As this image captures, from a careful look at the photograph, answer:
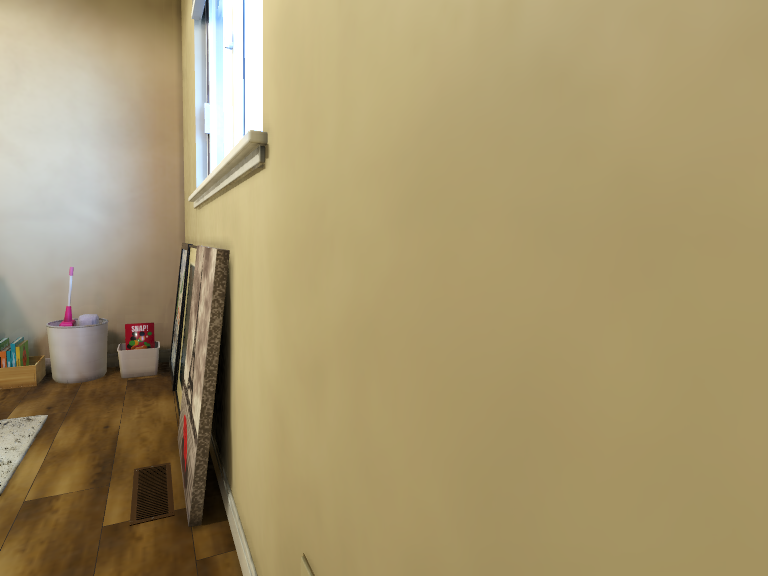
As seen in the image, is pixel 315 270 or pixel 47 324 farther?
pixel 47 324

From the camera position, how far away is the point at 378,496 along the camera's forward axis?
451mm

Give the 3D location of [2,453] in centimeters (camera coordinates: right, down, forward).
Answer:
(-145.7, 63.2, 170.6)

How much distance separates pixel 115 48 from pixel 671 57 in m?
3.415

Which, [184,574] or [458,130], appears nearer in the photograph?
[458,130]

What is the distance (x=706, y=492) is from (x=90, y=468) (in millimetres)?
1970

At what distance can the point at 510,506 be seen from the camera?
282 millimetres

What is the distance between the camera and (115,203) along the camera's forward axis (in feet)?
9.310

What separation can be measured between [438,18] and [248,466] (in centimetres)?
106.0

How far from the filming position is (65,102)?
267.0 centimetres

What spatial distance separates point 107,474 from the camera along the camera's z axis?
159.3 cm

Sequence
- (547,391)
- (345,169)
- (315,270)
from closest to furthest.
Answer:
(547,391), (345,169), (315,270)

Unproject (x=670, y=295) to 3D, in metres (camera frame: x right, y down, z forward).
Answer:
(0.123, 0.003, 0.192)

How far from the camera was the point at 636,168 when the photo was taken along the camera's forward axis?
20.4 cm

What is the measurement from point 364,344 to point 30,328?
308.0 cm

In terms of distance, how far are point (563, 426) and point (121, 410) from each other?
2438 mm

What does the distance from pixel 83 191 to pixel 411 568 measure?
3131 millimetres

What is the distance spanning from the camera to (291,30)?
689mm

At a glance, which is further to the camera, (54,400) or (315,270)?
(54,400)

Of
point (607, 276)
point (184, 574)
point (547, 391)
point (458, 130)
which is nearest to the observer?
point (607, 276)

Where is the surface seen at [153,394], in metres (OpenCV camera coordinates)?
(-1.248, 0.577, 2.418)

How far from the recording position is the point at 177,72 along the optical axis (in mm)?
2923

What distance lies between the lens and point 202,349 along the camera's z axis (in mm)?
1367
